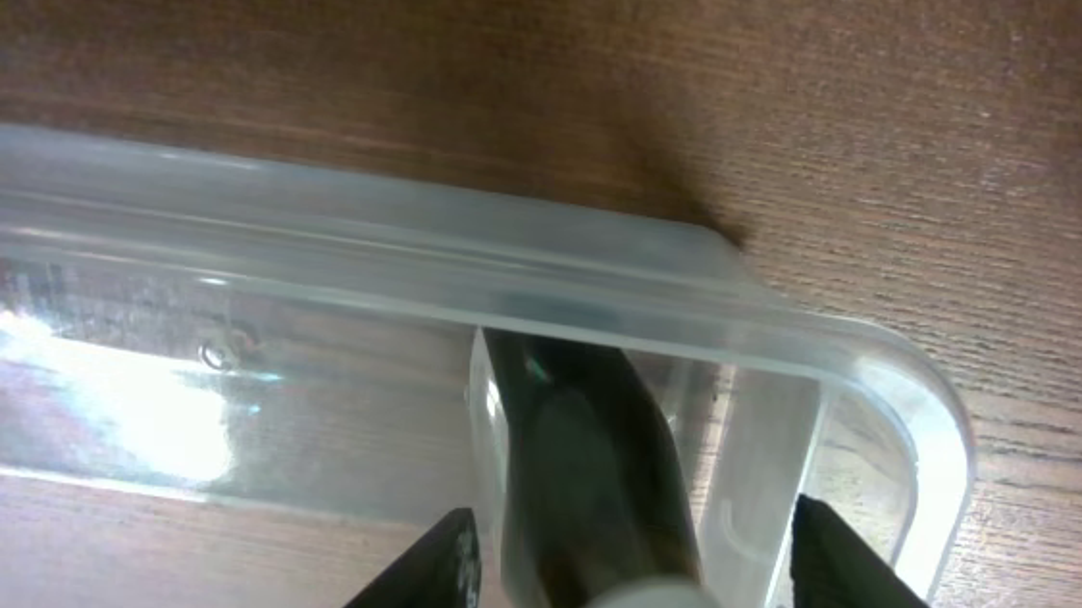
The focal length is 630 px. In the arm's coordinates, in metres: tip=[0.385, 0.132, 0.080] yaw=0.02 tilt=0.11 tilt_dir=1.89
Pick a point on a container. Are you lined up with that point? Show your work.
Container: at (251, 299)
Where the gripper would land: (621, 336)
Error right in the picture ≈ -0.107 m
Error up in the picture ≈ 0.010 m
Picture right, in the arm's axes = (cos(yaw), sin(yaw)) = (cos(0.02), sin(0.02)) = (1.000, 0.020)
Picture up, in the arm's axes = (-sin(yaw), cos(yaw)) = (-0.020, 1.000)
Move = error right × picture right + error up × picture up = -0.107 × (1.000, 0.020) + 0.010 × (-0.020, 1.000) = (-0.107, 0.008) m
Target = tip + move = (0.385, 0.132) + (-0.107, 0.008) = (0.278, 0.140) m
Distance to move = √((-0.107)² + 0.008²) = 0.107 m
Lined up (within 0.02 m)? 0.107 ≥ 0.02, so no
